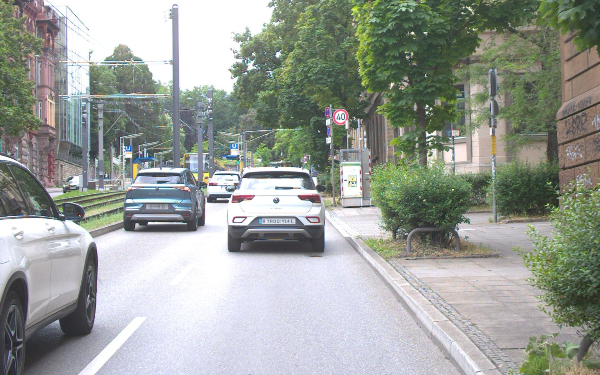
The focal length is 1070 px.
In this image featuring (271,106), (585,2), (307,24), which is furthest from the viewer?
(271,106)

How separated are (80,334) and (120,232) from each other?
1647 cm

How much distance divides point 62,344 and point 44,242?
1.49 meters

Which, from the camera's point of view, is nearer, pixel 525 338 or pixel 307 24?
pixel 525 338

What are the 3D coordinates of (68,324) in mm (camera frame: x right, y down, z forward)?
(-1864, 1135, 8703)

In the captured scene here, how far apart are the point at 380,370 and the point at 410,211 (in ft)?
26.2

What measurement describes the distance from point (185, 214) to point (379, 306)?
546 inches

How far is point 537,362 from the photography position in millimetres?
6809

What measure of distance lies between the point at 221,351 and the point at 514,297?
3.57 m

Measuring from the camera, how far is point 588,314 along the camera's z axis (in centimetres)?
620

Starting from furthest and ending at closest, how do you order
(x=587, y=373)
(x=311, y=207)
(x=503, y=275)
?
(x=311, y=207)
(x=503, y=275)
(x=587, y=373)

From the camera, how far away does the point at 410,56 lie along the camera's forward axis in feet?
54.5

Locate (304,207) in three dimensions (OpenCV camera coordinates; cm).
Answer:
(11, 41, 1844)

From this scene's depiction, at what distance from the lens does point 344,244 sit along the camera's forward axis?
70.2ft

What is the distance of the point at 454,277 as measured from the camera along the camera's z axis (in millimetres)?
13226

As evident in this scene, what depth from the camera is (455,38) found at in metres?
16.7

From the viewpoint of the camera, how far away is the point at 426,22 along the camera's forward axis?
1624 cm

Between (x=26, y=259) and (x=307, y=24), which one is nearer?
(x=26, y=259)

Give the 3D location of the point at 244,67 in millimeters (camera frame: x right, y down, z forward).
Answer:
(-3070, -6586, 61269)

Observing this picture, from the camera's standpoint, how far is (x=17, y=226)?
7165mm

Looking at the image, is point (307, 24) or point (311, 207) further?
point (307, 24)

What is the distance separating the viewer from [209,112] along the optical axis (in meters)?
77.6

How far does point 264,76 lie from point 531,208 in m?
36.8
